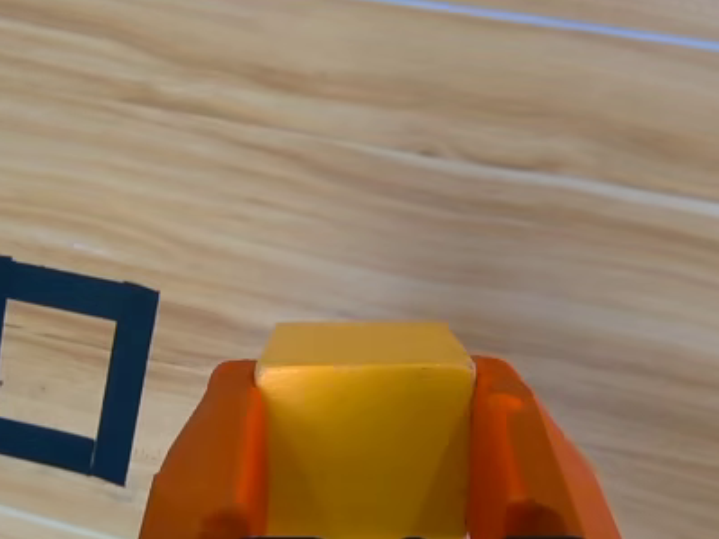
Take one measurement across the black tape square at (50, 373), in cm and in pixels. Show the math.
Physical size ≈ 10.1 cm
Edge pixels: (34, 461), (69, 273)
Size in the image = sqrt((69 - 34)^2 + (461 - 273)^2) = 191 px
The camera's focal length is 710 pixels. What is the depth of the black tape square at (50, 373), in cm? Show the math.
Depth = focal length * physical size / size in the image = 710 * 10.1 / 191 = 37.5 cm
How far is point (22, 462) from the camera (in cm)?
37.2
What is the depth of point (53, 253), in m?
0.360
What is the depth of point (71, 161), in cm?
35.5
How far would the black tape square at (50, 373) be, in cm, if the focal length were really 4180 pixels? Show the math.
Depth = focal length * physical size / size in the image = 4180 * 10.1 / 191 = 221.0 cm
